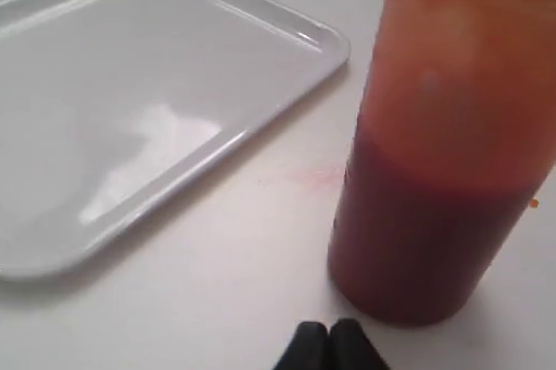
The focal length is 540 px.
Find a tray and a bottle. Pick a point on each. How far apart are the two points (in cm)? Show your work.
Tray: at (121, 143), depth ≈ 28.5 cm
Bottle: at (470, 143), depth ≈ 14.9 cm
Gap in the image plane ≈ 14.9 cm
Depth gap = 28.5 - 14.9 = 13.6 cm
Total distance = sqrt(gap in the image plane^2 + depth gap^2) = sqrt(14.9^2 + 13.6^2) = 20.2 cm
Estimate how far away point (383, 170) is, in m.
0.172
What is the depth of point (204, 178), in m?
0.278
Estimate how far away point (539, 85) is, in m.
0.133
